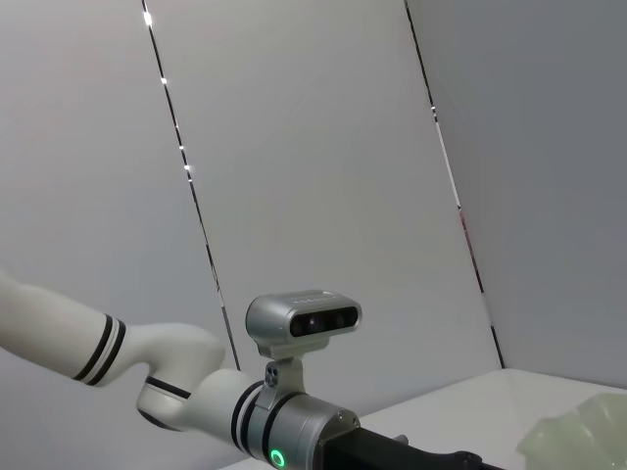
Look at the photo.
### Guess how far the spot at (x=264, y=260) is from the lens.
88.2 centimeters.

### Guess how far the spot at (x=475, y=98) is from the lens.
86.2 centimeters.

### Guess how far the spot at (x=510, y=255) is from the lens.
86.9 centimeters.

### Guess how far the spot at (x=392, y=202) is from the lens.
93.9 centimeters.

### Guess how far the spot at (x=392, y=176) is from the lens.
94.2 centimeters.

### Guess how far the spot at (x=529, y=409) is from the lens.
73.4 centimeters.

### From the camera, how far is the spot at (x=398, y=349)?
92.0 centimeters.

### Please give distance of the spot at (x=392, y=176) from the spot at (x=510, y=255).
21.7 centimeters.

